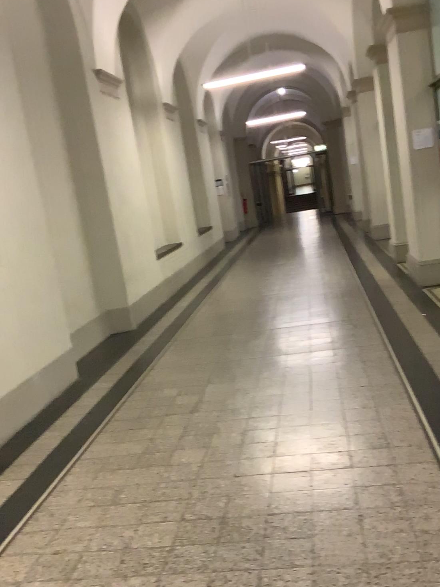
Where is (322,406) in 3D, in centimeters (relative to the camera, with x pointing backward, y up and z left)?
(-408, -72, -65)

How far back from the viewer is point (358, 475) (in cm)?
310

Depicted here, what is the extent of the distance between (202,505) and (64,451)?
4.28 ft

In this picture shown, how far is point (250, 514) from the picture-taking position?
9.51 ft

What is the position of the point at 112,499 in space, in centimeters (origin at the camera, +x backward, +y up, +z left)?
(-324, -105, 55)

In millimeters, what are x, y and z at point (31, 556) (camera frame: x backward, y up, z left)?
(-2805, -1165, 835)

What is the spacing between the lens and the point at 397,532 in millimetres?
2571

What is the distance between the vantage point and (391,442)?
3.40 meters

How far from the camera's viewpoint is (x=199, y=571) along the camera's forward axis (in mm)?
2511

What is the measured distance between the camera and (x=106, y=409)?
4694 millimetres

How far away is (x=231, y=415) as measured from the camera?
13.7ft

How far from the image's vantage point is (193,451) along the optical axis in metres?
3.70

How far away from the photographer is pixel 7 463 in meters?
3.95
